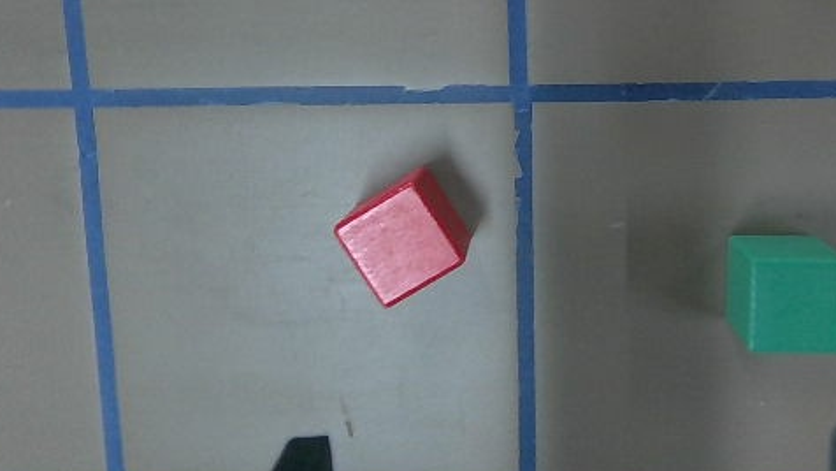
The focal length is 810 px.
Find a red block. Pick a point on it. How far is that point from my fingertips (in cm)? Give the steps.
Where the fingertips would meet: pixel (575, 450), depth ≈ 16.0 cm
Red block: pixel (404, 238), depth ≈ 40.2 cm
Ahead = object depth − fingertip depth = 40.2 − 16.0 = 24.2 cm
Right of the fingertips ≈ -6.5 cm
Down from the fingertips ≈ -1.8 cm
Distance = √(ahead² + right² + down²) = √(24.2² + (-6.5)² + (-1.8)²) = 25.1 cm
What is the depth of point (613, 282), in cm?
45.6
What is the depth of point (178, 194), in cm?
45.1
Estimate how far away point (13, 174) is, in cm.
45.1
